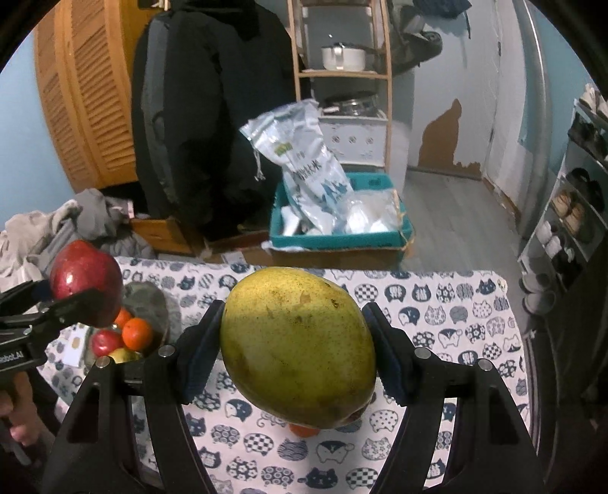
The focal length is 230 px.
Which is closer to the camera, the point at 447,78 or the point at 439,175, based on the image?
the point at 447,78

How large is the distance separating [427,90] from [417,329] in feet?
4.77

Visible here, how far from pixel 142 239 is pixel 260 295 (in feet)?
3.73

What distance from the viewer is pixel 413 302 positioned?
1.185ft

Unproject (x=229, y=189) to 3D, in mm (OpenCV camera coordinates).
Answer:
(-198, -174, 693)

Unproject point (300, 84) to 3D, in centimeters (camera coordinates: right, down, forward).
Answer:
(1.9, -49.9, 60.4)

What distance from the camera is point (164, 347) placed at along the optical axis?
0.07m

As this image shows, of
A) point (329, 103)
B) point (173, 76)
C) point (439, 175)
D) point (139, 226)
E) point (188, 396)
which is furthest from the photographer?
point (439, 175)

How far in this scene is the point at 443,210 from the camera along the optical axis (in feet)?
3.71

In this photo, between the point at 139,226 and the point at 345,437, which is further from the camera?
the point at 139,226

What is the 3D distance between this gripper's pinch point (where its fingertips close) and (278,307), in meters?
0.05

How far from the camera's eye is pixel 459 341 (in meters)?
0.30

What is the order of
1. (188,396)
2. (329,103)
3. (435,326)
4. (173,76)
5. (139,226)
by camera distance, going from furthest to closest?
(139,226) → (329,103) → (173,76) → (435,326) → (188,396)

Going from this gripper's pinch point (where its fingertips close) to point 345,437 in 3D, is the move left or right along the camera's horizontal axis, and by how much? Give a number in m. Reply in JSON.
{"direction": "right", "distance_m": 0.069}

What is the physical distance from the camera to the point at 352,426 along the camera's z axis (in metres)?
0.24

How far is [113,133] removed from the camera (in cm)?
60.6

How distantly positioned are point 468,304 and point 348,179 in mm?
496

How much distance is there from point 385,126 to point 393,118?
14.09 inches

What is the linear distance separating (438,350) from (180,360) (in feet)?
1.26

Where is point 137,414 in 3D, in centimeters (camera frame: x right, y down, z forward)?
(-26.0, 28.0, 24.8)

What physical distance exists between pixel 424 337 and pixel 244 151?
0.60 meters

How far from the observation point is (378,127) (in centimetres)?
61.4

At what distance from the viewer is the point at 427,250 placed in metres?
0.94

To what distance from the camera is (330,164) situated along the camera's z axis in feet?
2.08

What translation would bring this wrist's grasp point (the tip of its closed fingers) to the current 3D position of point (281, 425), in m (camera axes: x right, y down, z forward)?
(-0.019, 0.211, 0.126)

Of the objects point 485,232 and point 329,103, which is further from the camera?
point 485,232

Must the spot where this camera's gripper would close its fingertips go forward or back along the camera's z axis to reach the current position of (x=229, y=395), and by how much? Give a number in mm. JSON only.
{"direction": "forward", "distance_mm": 157}
